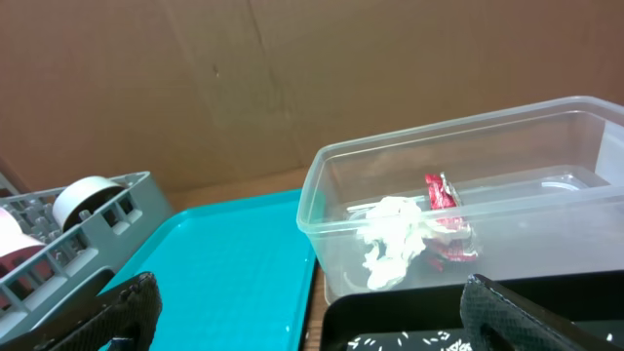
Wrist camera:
Is the teal tray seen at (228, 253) to the gripper's left or to its right?
[1] right
[2] left
[2]
In gripper-forward terms, how far away is the teal tray from the tips?
[1] 7.0 cm
[2] 59.2 cm
[3] 14.2 cm
[4] 29.0 cm
[4]
